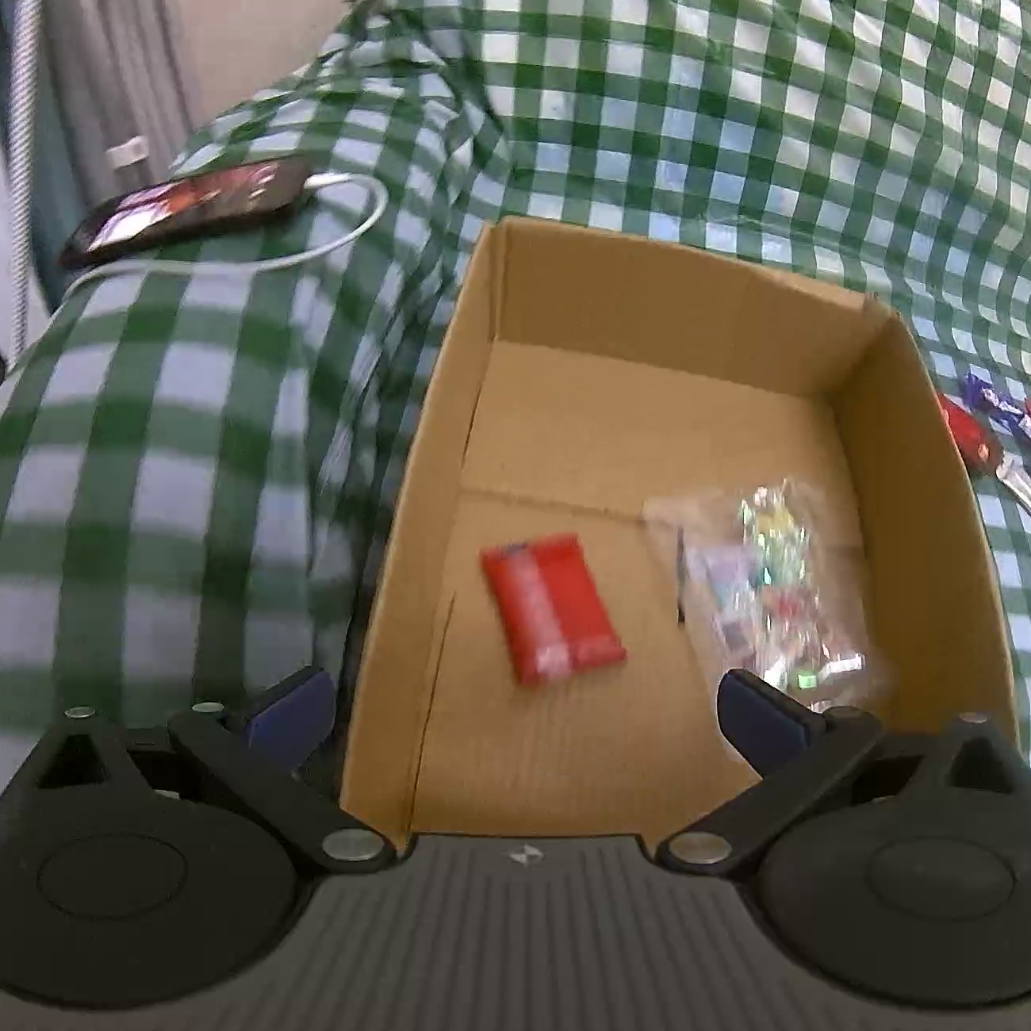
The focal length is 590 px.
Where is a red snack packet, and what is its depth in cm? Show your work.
Position in the image: (556, 621)
Opposite edges: (533, 541), (573, 672)
Apparent size = sqrt((573 - 533)**2 + (672 - 541)**2) = 137 px
Actual size ~ 7.6 cm
Distance from the camera = focal length * actual size / apparent size = 590 * 7.6 / 137 = 32.7 cm
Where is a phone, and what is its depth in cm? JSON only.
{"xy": [243, 195], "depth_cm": 27.1}
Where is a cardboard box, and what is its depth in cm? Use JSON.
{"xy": [605, 370], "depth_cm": 41.0}
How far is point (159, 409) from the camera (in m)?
0.217
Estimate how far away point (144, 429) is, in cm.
21.0
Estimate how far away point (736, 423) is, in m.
0.398
